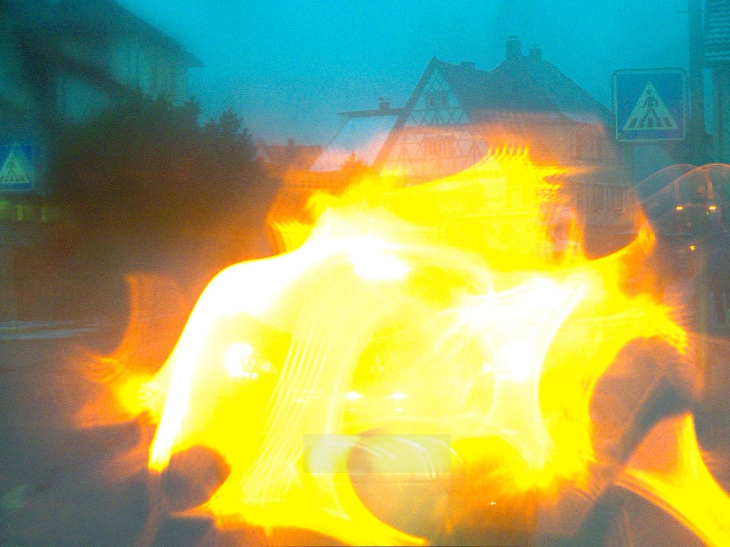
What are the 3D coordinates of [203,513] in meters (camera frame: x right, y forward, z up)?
(-0.75, 7.25, -1.10)

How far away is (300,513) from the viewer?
23.8 ft

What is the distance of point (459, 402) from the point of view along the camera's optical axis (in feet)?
23.6

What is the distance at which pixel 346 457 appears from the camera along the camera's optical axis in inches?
282

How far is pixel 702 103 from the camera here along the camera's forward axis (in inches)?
662

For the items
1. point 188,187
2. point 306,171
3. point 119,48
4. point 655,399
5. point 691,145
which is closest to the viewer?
point 655,399

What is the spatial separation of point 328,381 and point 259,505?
25.7 inches

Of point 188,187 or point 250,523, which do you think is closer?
point 250,523

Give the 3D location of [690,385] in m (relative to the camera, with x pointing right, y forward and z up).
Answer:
(3.13, 15.00, -1.07)

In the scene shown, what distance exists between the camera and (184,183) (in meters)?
34.0

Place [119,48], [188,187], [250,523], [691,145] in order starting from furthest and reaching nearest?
[119,48] > [188,187] > [691,145] > [250,523]

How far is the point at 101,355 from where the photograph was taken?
68.8 ft

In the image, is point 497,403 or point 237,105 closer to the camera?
point 497,403

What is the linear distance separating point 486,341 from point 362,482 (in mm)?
863

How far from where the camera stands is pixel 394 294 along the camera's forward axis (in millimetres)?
7369

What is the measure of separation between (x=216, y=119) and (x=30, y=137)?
10588mm

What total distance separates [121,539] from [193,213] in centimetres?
2625

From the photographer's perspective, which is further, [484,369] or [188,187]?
[188,187]

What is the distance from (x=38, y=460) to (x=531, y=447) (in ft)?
64.8

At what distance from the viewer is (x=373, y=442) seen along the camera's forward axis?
284 inches

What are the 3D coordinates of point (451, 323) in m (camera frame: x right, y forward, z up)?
(0.40, 7.31, -0.23)

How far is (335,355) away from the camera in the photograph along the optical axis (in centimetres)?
727

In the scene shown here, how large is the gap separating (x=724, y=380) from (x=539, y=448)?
9218 millimetres
